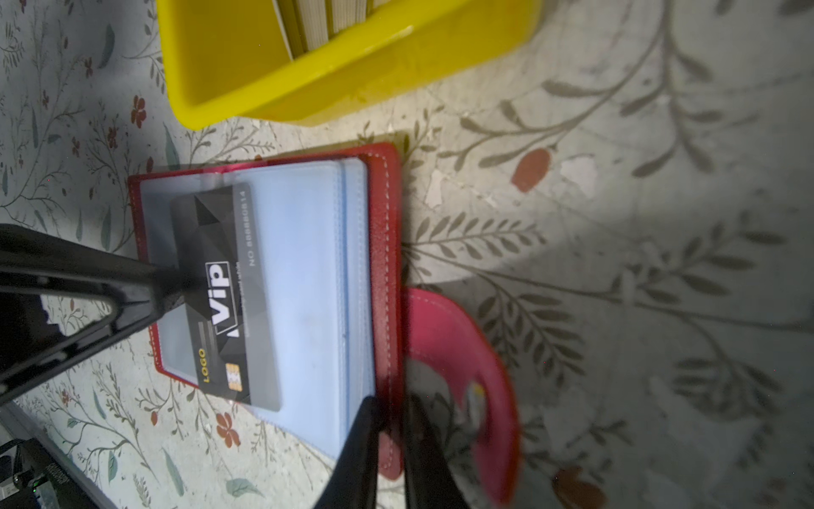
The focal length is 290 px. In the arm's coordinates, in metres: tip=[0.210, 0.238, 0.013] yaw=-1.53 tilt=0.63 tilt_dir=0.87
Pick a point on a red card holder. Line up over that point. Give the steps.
Red card holder: at (380, 158)
Spot straight below the gripper: (389, 411)
Gap right in the image ≈ 0.000 m
Gap up in the image ≈ 0.075 m
Image right, in the arm's axes = (cos(yaw), sin(yaw)) = (cos(-1.53), sin(-1.53)) = (0.041, -0.999)
Image up, in the arm's axes = (-sin(yaw), cos(yaw)) = (0.999, 0.041)
Move = gap right × image right + gap up × image up = 0.000 × (0.041, -0.999) + 0.075 × (0.999, 0.041) = (0.075, 0.003) m
Target = tip + move = (0.210, 0.238) + (0.075, 0.003) = (0.285, 0.241) m
Length of the move = √(0.075² + 0.003²) = 0.075 m
Lined up already (within 0.02 m)? 0.075 ≥ 0.02, so no
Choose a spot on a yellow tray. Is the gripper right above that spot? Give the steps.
Yellow tray: at (413, 29)
Spot straight below the gripper: (389, 411)
Gap right in the image ≈ 0.024 m
Gap up in the image ≈ 0.085 m
Image right, in the arm's axes = (cos(yaw), sin(yaw)) = (cos(-1.53), sin(-1.53)) = (0.041, -0.999)
Image up, in the arm's axes = (-sin(yaw), cos(yaw)) = (0.999, 0.041)
Move = gap right × image right + gap up × image up = 0.024 × (0.041, -0.999) + 0.085 × (0.999, 0.041) = (0.086, -0.020) m
Target = tip + move = (0.210, 0.238) + (0.086, -0.020) = (0.296, 0.218) m
Length of the move = √(0.086² + (-0.020)²) = 0.088 m
Lined up (within 0.02 m)? 0.088 ≥ 0.02, so no
